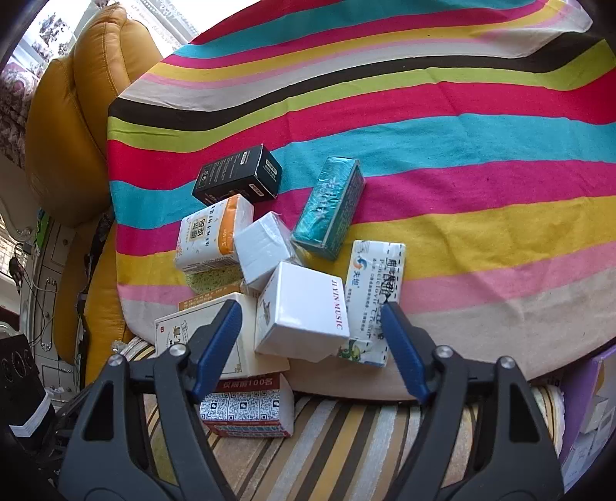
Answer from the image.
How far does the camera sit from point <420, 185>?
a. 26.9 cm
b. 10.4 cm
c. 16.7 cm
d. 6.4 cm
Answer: c
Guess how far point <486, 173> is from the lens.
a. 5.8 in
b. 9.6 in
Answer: a
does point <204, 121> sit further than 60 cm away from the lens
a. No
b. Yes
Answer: a
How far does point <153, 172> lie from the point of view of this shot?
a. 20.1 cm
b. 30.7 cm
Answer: b
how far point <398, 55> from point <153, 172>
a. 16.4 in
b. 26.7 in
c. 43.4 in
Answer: a
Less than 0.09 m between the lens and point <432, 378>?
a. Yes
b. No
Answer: a
